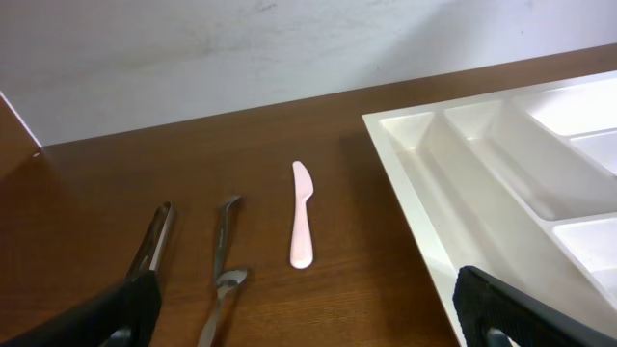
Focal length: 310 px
To grab the spoon at pixel (232, 278), do I steer left or right?
Options: right | left
left
Give the horizontal offset in the image from the fingertips to the white plastic utensil at pixel (301, 256). Use cm.
Left: 0.8 centimetres
Tell me how much farther the gripper must advance to line up with the white plastic utensil at pixel (301, 256).
Options: 7.6 centimetres | 16.5 centimetres
16.5 centimetres
Tell me the along-axis distance from the gripper's tips to the spoon at pixel (232, 278).
Options: 25.4 centimetres | 75.2 centimetres | 14.8 centimetres | 43.7 centimetres
14.8 centimetres
